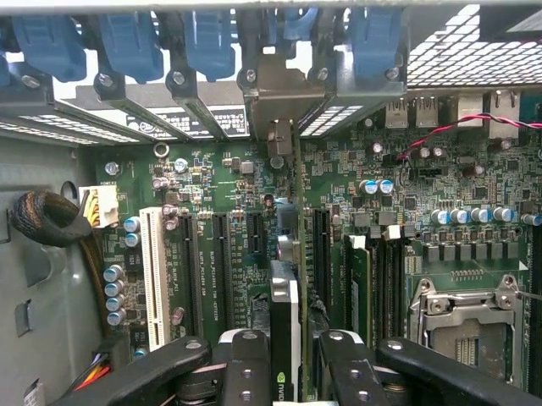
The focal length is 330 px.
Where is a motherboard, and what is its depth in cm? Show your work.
Pixel: (418, 244)
Opposite edges: (113, 225), (531, 258)
Span in the image = √((531 - 113)² + (258 - 225)²) = 419 px
Actual span ≈ 26.8 cm
Depth = focal length × actual span / span in the image = 330 × 26.8 / 419 = 21.1 cm
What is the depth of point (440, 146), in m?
0.206
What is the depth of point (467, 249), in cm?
20.7
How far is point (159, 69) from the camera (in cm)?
8.7
